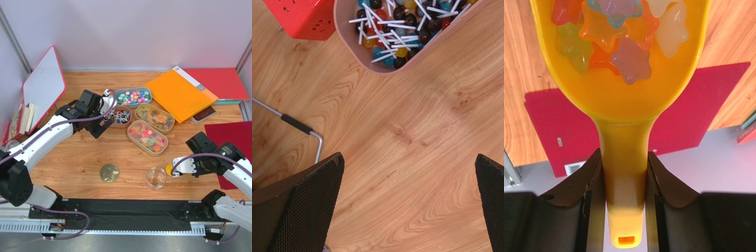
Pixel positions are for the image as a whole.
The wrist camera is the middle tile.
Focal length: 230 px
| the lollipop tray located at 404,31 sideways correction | left by 0.007 meters |
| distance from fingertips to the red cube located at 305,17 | 0.186 meters |
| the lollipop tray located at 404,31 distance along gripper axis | 0.152 meters |
